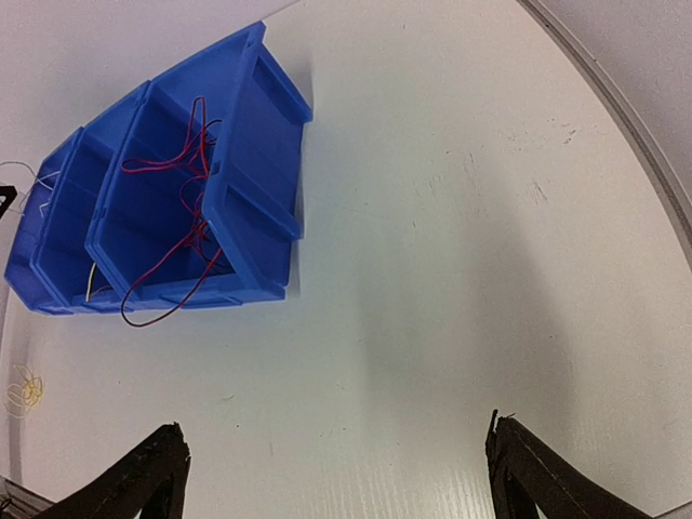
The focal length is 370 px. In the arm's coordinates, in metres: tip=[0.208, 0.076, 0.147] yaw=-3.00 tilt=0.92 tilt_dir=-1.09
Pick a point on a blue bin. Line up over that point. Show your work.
Blue bin: at (141, 215)
Where the gripper would land: (431, 418)
Error right in the image ≈ -0.239 m
Error up in the image ≈ 0.177 m
Image right, in the arm's axes = (cos(yaw), sin(yaw)) = (cos(-3.00), sin(-3.00)) = (-0.990, -0.141)
Image up, in the arm's axes = (-sin(yaw), cos(yaw)) = (0.141, -0.990)
Move = error right × image right + error up × image up = -0.239 × (-0.990, -0.141) + 0.177 × (0.141, -0.990) = (0.262, -0.142) m
Target = tip + move = (0.208, 0.076) + (0.262, -0.142) = (0.470, -0.066) m
Distance to move = √(0.262² + (-0.142)²) = 0.298 m
Lined up to begin with (within 0.02 m)? 0.298 ≥ 0.02, so no
